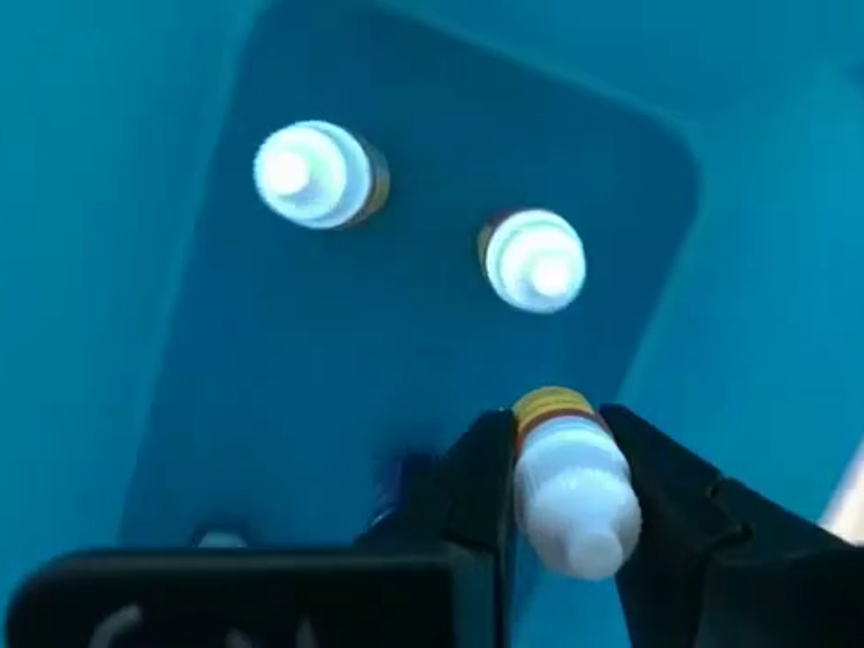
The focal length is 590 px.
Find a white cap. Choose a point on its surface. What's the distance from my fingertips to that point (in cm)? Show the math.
Where the fingertips would meet: pixel (560, 426), depth: about 10.9 cm
White cap: pixel (576, 492), depth: about 7.3 cm
Forward = object depth - fingertip depth = 7.3 - 10.9 = -3.6 cm
Right of the fingertips: about -0.1 cm
Down from the fingertips: about 0.2 cm
Distance = sqrt(forward^2 + right^2 + down^2) = sqrt((-3.6)^2 + (-0.1)^2 + 0.2^2) = 3.6 cm
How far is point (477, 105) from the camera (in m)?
0.122
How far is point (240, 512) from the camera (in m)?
0.140
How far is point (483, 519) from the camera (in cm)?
6.3
